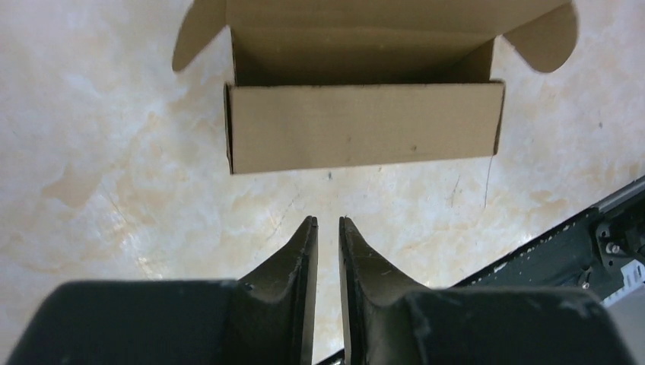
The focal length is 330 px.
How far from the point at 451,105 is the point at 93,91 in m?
0.26

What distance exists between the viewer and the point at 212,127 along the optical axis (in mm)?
264

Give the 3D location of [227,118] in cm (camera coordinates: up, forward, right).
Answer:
(3.6, 18.6, -5.7)

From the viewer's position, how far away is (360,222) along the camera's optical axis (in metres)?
0.31

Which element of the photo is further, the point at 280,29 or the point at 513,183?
the point at 513,183

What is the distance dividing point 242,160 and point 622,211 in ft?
1.44

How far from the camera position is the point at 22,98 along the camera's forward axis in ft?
0.75

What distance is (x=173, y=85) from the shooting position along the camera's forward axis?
252 millimetres

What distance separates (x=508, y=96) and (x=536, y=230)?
154 millimetres

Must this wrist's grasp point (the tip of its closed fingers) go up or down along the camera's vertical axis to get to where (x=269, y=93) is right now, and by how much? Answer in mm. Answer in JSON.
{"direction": "up", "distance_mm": 68}

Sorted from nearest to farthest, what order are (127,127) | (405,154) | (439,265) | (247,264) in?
(405,154)
(127,127)
(247,264)
(439,265)

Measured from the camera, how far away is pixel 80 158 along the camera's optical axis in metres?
0.24

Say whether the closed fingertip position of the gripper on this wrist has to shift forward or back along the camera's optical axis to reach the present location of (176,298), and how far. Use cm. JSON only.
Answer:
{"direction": "back", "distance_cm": 11.7}

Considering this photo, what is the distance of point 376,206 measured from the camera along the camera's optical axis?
31.0cm

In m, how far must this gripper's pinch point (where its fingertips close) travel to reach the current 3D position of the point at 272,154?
0.06

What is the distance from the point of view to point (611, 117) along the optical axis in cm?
36.6

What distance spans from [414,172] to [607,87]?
0.814ft

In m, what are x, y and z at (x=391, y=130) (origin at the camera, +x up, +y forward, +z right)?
(0.032, 0.204, 0.039)

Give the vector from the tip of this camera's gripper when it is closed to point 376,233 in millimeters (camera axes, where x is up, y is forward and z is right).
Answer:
(-29, 165, 46)

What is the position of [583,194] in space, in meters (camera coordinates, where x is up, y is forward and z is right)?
(-0.014, 0.373, 0.293)

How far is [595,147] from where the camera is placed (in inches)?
14.44

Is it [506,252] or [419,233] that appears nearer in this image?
[419,233]

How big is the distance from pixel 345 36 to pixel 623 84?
36.3 cm

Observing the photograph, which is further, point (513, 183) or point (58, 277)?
point (513, 183)

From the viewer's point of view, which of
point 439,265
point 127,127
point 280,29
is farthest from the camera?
point 439,265

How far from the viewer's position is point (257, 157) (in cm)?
18.7

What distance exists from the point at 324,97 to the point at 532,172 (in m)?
0.28
